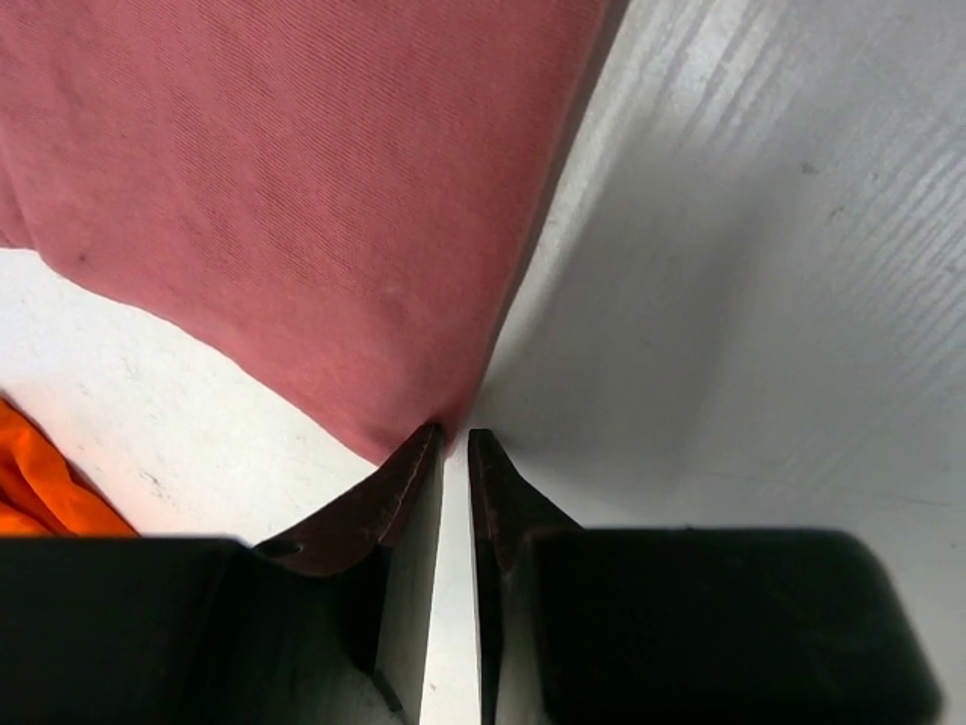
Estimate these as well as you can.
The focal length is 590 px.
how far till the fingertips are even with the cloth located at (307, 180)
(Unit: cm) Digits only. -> 3.2
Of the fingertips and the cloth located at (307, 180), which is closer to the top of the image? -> the cloth located at (307, 180)
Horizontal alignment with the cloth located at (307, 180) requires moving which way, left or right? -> left
